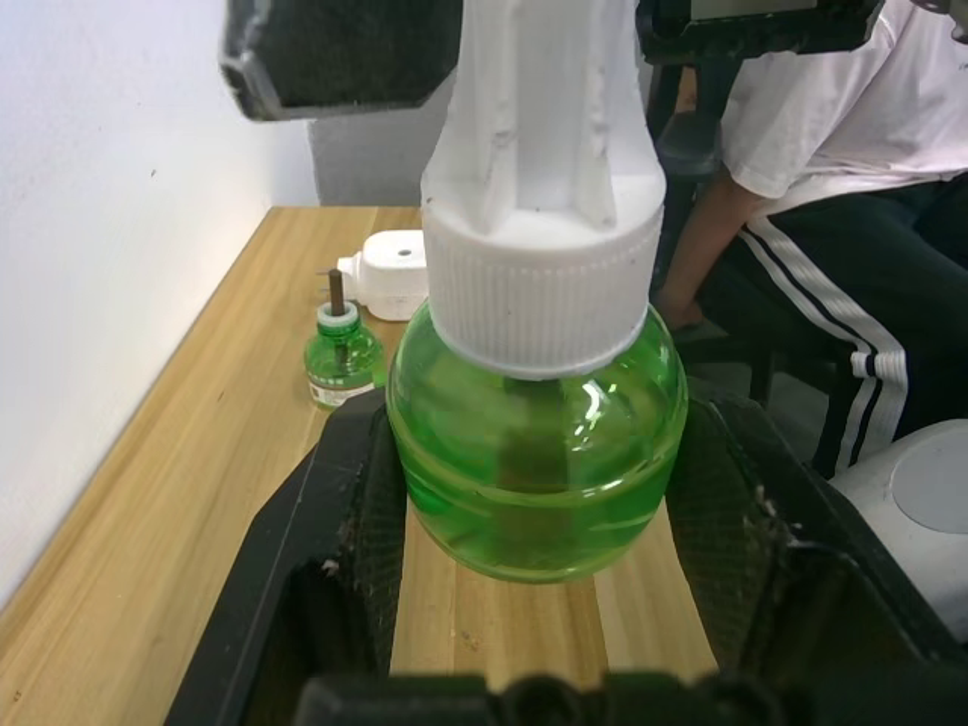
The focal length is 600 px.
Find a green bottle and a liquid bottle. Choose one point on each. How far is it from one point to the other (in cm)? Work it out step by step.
Green bottle: pixel (536, 480), depth ~ 7.0 cm
Liquid bottle: pixel (536, 394), depth ~ 6.7 cm
Gap in the image plane ~ 1.0 cm
Depth gap = 7.0 - 6.7 = 0.3 cm
Straight-line distance = sqrt(gap in the image plane**2 + depth gap**2) = sqrt(1.0**2 + 0.3**2) = 1.0 cm
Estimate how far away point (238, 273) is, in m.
0.516
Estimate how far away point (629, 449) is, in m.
0.072
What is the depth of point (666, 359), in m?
0.074
